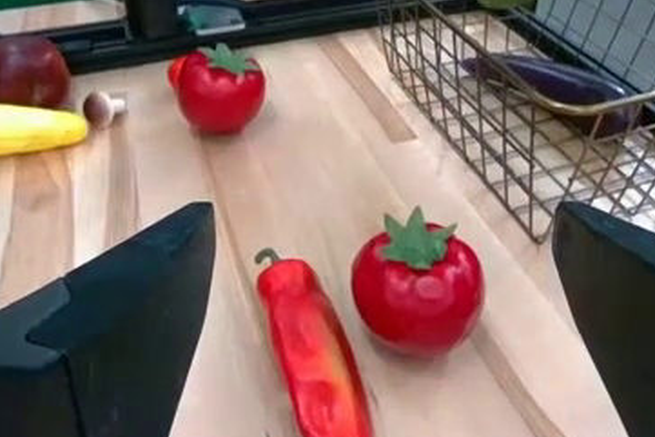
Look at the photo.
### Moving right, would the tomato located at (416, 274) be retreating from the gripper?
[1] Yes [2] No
1

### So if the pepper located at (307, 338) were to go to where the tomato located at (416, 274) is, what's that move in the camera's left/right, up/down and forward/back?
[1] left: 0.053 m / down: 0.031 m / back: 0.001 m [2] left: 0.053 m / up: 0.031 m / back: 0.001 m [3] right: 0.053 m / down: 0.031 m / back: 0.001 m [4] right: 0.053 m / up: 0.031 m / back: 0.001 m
4

